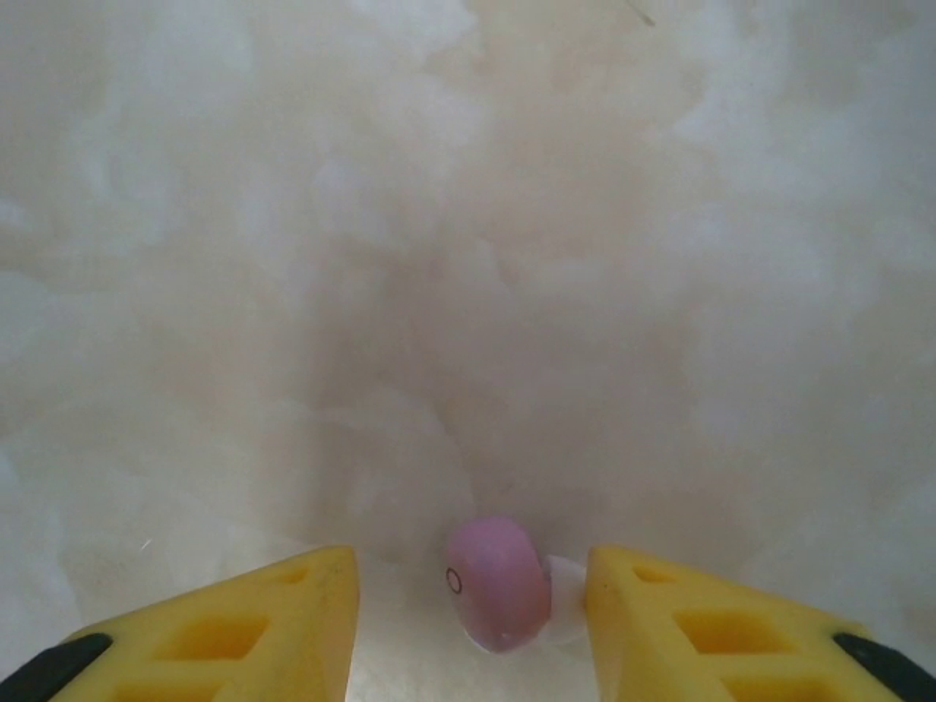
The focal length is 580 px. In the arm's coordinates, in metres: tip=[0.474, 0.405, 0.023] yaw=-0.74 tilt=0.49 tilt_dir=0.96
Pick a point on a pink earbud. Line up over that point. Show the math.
Pink earbud: at (499, 584)
Where the gripper would land: (472, 574)
Offset right in the picture ≈ 0.004 m
Offset up in the picture ≈ 0.001 m
Picture right, in the arm's axes = (cos(yaw), sin(yaw)) = (cos(-0.74), sin(-0.74)) = (0.738, -0.674)
Picture up, in the arm's axes = (-sin(yaw), cos(yaw)) = (0.674, 0.738)
Move = offset right · picture right + offset up · picture up = 0.004 · (0.738, -0.674) + 0.001 · (0.674, 0.738) = (0.004, -0.002) m
Goal = tip + move = (0.474, 0.405) + (0.004, -0.002) = (0.478, 0.403) m
Length of the move = √(0.004² + (-0.002)²) = 0.004 m
Lined up before moving (within 0.02 m)? 0.004 < 0.02, so yes
